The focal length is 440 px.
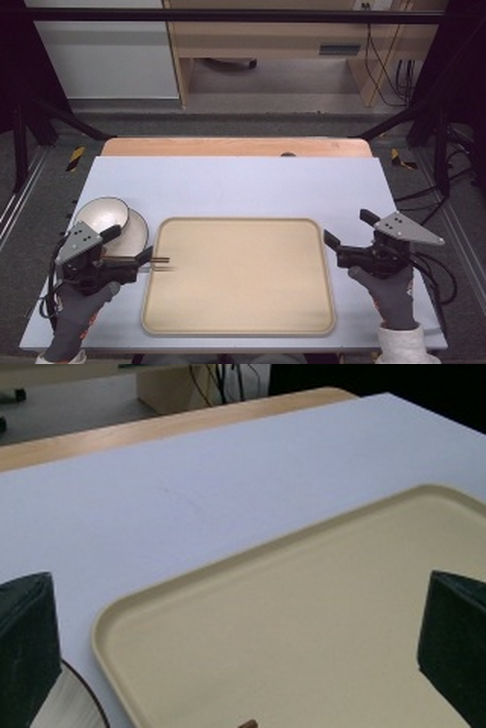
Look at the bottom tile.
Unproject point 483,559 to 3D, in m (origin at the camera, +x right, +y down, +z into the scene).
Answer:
(0.193, 0.011, 0.375)

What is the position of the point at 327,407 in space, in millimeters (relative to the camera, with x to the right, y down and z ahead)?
(112, -188, 616)

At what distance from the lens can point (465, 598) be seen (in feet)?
0.28

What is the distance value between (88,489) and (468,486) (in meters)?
0.38

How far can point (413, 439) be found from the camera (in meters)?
0.56

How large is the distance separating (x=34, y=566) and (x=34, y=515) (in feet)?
0.22

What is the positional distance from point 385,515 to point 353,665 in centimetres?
18.2

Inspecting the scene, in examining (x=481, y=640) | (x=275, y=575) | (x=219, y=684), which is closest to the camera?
(x=481, y=640)

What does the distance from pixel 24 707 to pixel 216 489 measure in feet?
1.14

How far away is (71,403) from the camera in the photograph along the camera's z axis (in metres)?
1.95

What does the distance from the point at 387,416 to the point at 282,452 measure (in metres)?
0.21

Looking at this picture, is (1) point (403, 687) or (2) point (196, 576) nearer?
(1) point (403, 687)

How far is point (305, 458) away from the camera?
480 millimetres

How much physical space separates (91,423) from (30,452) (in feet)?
4.84

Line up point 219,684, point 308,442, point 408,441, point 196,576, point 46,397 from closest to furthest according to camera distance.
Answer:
point 219,684 < point 196,576 < point 308,442 < point 408,441 < point 46,397

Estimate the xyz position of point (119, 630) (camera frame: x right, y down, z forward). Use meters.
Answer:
(-0.076, 0.052, 0.257)

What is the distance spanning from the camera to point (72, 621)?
26.2 cm

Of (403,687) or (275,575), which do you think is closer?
(403,687)

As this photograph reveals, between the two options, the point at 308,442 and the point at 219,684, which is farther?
the point at 308,442

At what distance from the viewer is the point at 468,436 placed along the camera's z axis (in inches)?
23.20

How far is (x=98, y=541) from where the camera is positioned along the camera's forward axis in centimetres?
32.6

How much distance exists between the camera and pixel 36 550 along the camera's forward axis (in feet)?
1.01

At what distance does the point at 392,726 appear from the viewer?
0.24 meters
